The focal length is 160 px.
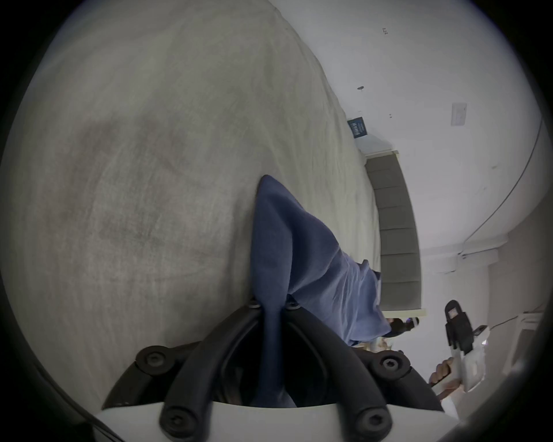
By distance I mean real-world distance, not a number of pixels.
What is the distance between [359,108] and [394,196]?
25.10 inches

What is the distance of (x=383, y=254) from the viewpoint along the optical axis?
2.697 feet

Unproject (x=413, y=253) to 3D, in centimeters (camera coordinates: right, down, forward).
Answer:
(78.9, 18.2, 72.3)

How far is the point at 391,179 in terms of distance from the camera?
37.87 inches

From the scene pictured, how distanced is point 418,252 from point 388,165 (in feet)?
2.204

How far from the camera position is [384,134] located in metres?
0.967

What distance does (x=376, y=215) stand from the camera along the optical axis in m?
0.885

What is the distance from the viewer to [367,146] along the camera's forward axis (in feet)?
3.694

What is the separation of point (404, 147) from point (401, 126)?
22.8cm

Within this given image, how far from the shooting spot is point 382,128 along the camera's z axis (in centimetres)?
92.6

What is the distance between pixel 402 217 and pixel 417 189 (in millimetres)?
1076

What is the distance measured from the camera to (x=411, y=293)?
65.5 centimetres

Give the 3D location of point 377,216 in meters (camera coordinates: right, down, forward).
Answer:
(0.618, -0.033, 0.892)

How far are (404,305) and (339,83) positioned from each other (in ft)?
4.415

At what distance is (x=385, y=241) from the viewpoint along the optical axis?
84.2cm

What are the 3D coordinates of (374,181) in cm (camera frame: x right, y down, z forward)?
(70.7, -29.5, 102.7)

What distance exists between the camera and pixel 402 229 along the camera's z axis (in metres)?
0.808
